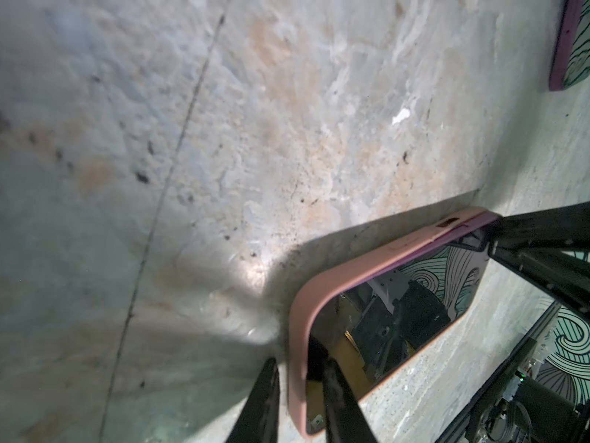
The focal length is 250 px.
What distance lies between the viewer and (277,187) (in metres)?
0.078

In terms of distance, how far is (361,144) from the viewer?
9.3 centimetres

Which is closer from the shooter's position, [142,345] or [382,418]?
[142,345]

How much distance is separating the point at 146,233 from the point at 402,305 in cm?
10.4

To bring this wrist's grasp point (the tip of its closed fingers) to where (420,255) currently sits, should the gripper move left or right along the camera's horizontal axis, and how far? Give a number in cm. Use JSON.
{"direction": "right", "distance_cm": 5.3}

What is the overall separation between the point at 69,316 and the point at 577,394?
0.866m

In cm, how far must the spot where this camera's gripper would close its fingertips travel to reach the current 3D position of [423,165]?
10.2

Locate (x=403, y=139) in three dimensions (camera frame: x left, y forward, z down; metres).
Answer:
(-0.046, 0.105, -0.032)

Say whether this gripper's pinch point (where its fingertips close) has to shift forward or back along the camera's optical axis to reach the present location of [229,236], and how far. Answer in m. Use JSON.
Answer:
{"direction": "back", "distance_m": 0.019}

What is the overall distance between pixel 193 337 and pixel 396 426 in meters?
0.185

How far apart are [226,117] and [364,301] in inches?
2.93

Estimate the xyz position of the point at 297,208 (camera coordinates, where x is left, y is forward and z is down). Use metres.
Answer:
(-0.001, 0.084, -0.004)

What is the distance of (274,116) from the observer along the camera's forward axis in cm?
7.2

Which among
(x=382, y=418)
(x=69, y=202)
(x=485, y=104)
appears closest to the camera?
(x=69, y=202)

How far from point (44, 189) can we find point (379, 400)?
185 mm

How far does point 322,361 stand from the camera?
88 millimetres

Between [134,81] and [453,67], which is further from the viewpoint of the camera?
[453,67]

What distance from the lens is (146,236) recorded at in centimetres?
6.2

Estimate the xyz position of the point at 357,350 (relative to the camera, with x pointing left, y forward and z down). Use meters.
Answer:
(-0.026, 0.101, 0.050)

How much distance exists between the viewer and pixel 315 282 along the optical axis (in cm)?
8.7

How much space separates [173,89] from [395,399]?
0.204 meters

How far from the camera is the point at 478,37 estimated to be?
0.385ft

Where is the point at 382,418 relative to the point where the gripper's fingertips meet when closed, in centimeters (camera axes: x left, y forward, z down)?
(-5.8, 7.0, 7.1)

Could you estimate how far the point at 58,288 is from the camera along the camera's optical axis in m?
0.055

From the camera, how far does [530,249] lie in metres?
0.130

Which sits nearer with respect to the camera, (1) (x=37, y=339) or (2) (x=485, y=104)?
(1) (x=37, y=339)

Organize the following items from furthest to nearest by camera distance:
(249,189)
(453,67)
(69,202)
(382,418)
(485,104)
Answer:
(382,418)
(485,104)
(453,67)
(249,189)
(69,202)
